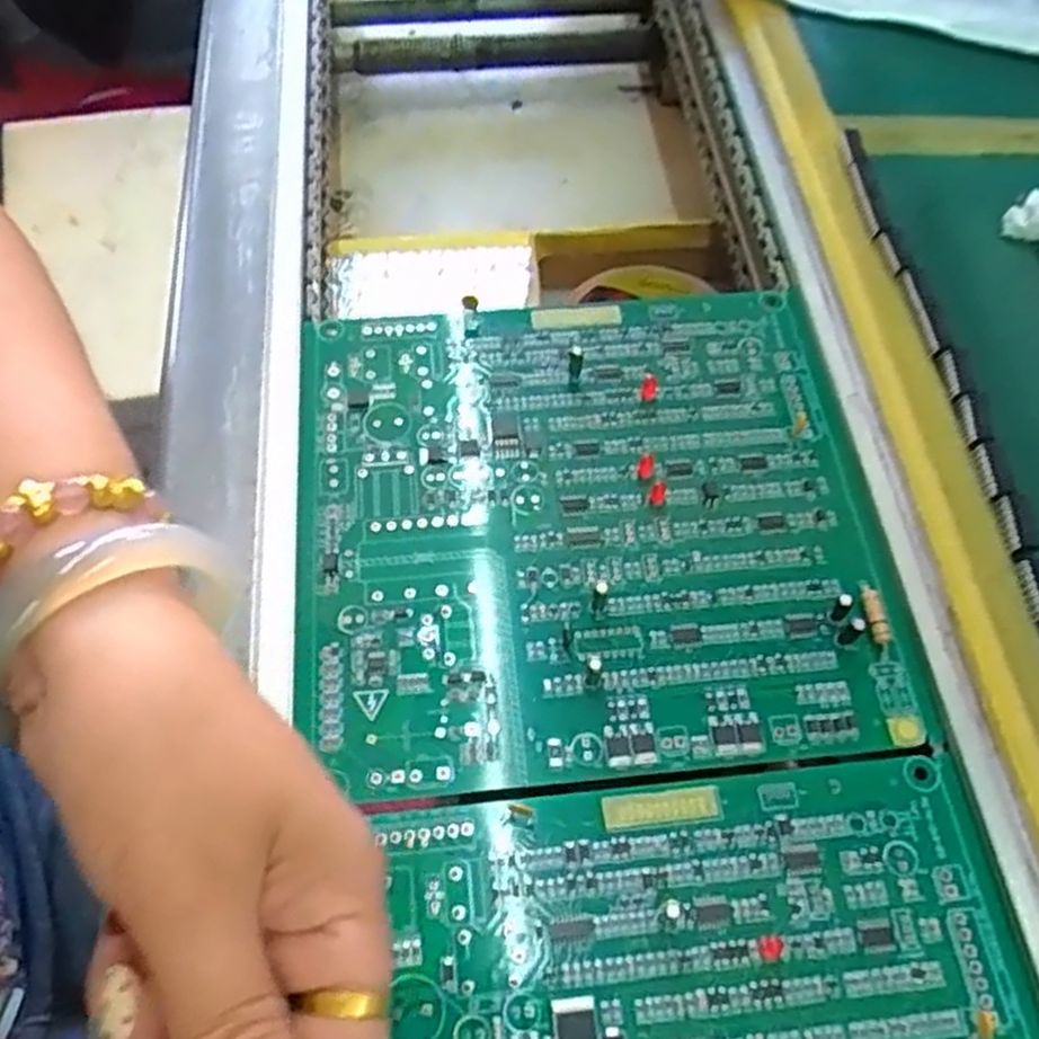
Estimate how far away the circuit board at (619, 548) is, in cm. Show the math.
Edges: (294, 661), (924, 661)
Physical size ≈ 21.1 cm
Size in pixels = 924 − 294 = 630 px
Focal length ≈ 900 px
Depth = focal length × physical size / size in pixels = 900 × 21.1 / 630 = 30.1 cm
